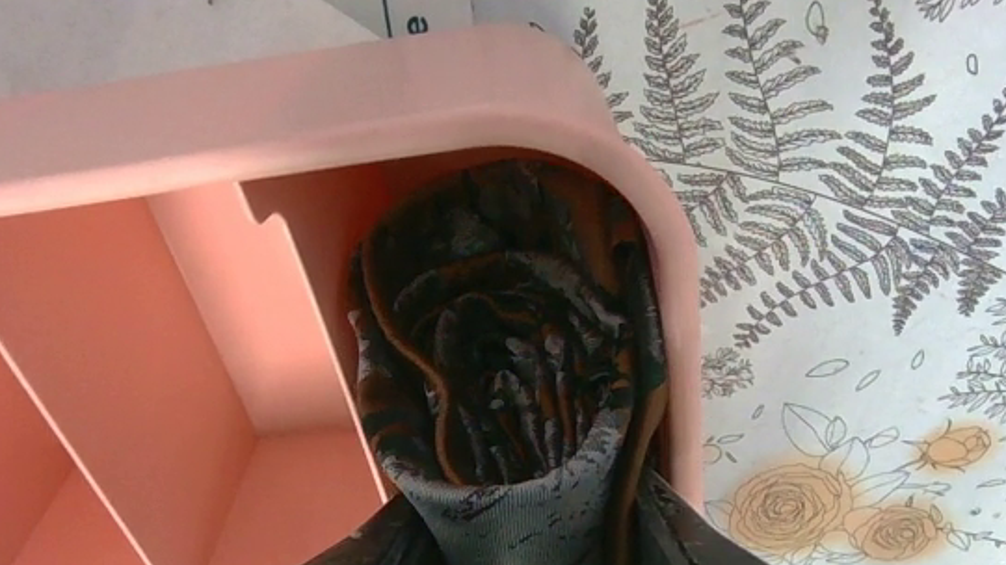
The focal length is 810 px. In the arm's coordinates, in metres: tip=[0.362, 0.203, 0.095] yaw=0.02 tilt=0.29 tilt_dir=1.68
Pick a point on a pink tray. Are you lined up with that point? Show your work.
Pink tray: at (88, 355)
Spot straight below the gripper: (537, 481)
Gap right in the picture ≈ -0.100 m
Gap up in the picture ≈ 0.008 m
Picture right, in the arm's axes = (cos(yaw), sin(yaw)) = (cos(0.02), sin(0.02)) = (1.000, 0.020)
Picture up, in the arm's axes = (-sin(yaw), cos(yaw)) = (-0.020, 1.000)
Move = gap right · picture right + gap up · picture up = -0.100 · (1.000, 0.020) + 0.008 · (-0.020, 1.000) = (-0.100, 0.006) m
Target = tip + move = (0.362, 0.203) + (-0.100, 0.006) = (0.262, 0.209) m
Length of the move = √((-0.100)² + 0.006²) = 0.100 m
Lined up (within 0.02 m)? 0.100 ≥ 0.02, so no
